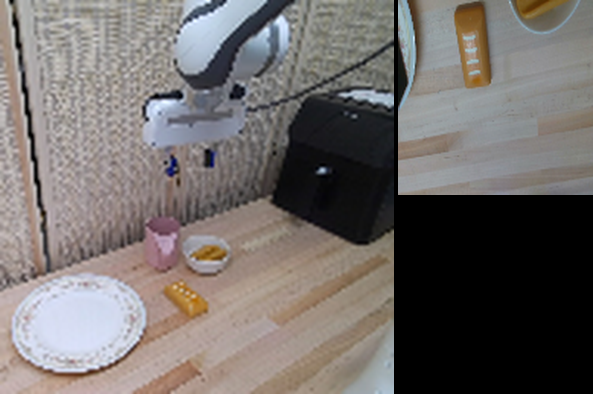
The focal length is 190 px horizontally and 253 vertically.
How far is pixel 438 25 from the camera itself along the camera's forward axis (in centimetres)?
29.4

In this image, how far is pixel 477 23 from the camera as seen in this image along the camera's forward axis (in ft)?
0.919

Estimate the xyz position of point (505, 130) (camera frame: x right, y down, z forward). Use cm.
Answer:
(1.9, 4.8, 36.3)

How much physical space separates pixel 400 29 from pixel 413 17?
0.025 meters

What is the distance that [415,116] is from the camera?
1.142 ft

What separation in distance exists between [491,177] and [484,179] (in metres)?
0.016

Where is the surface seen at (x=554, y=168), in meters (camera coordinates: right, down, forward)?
(0.122, 0.111, 0.395)

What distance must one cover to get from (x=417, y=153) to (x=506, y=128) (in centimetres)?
18.3

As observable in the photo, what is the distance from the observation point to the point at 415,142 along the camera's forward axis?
36.9 cm

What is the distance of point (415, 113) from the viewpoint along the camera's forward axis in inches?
13.62

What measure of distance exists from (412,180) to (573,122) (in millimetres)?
340

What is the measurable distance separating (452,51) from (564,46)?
0.607 ft

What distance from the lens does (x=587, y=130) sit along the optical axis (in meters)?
0.364

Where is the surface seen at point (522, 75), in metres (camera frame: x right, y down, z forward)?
(0.046, -0.028, 0.327)

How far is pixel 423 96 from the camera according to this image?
13.17 inches

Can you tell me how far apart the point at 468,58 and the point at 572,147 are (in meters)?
0.244

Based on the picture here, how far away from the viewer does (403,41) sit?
0.293m

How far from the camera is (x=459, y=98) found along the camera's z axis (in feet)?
1.107
